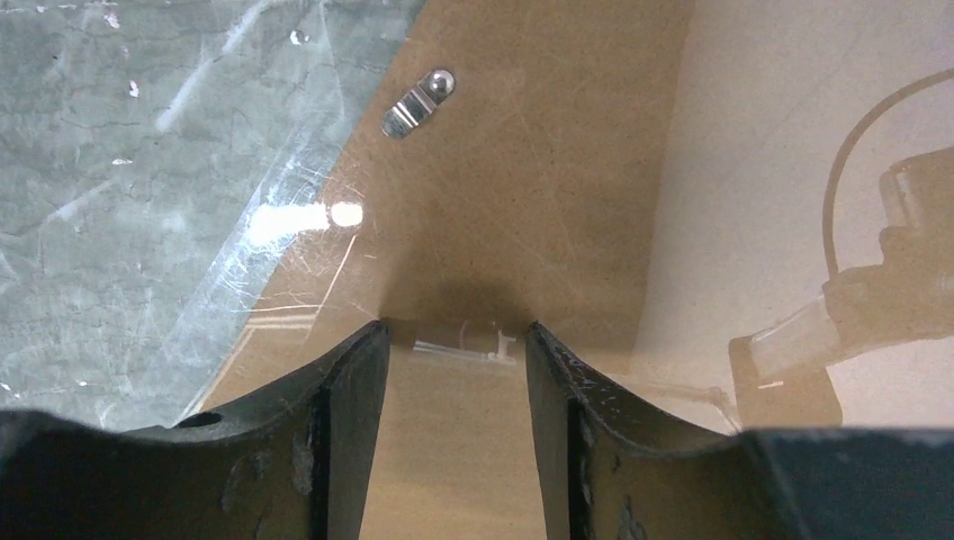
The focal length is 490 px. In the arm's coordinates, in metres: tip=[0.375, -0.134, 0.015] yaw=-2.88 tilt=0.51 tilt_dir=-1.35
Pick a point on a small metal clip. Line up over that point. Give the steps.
Small metal clip: at (415, 106)
Going straight down, the gripper lands at: (456, 322)
Error right in the image ~ -0.011 m
Error up in the image ~ 0.065 m
Image right, in the arm's axes = (cos(yaw), sin(yaw)) = (cos(-2.88), sin(-2.88)) = (-0.966, -0.259)
Image up, in the arm's axes = (-sin(yaw), cos(yaw)) = (0.259, -0.966)
Move = error right * image right + error up * image up = -0.011 * (-0.966, -0.259) + 0.065 * (0.259, -0.966) = (0.027, -0.060) m
New position = tip + move = (0.375, -0.134) + (0.027, -0.060) = (0.402, -0.194) m
Distance to move = sqrt(0.027**2 + (-0.060)**2) = 0.066 m
Lined up before moving (within 0.02 m)? 0.066 >= 0.02, so no
